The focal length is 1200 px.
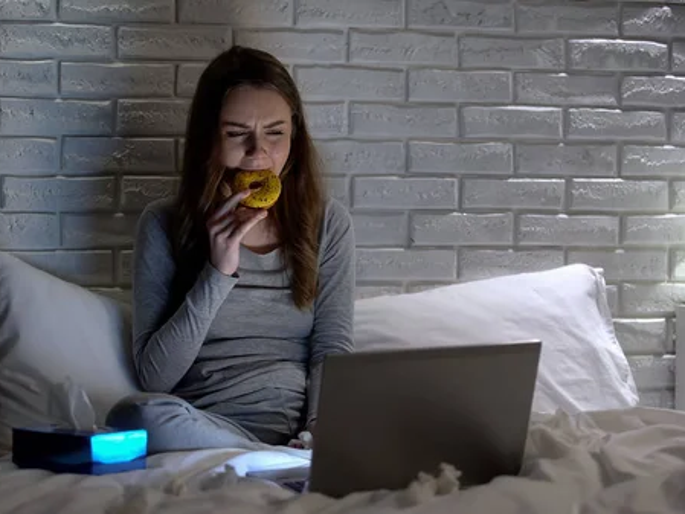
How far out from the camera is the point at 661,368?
3240mm

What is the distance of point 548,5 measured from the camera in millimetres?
3156

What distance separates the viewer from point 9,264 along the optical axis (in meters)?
2.60

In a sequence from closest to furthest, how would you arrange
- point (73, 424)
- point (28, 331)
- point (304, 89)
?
1. point (73, 424)
2. point (28, 331)
3. point (304, 89)

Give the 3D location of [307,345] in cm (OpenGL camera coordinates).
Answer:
(-8, -19, -258)

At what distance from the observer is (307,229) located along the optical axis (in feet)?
8.53

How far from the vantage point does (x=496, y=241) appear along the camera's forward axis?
314 centimetres

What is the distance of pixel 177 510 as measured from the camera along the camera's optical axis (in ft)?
4.67

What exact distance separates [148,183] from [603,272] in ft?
3.94

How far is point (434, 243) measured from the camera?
10.2 feet

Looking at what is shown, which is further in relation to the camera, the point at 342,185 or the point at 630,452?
the point at 342,185

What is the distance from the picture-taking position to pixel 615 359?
9.44 feet

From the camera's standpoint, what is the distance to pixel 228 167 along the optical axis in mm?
2545

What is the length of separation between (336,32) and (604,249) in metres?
0.91

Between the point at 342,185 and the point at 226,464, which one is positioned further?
the point at 342,185

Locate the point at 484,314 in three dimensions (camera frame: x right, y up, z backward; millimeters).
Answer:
(330, -135, -2810)

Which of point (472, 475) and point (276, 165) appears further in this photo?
point (276, 165)

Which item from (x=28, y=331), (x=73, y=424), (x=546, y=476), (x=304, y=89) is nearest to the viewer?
(x=546, y=476)

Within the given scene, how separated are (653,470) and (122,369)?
1.26 meters

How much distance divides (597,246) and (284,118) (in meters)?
1.05

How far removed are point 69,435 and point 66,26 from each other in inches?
56.6

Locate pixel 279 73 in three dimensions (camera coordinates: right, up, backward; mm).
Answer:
(-136, 398, -2610)

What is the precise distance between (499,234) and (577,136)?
336 mm
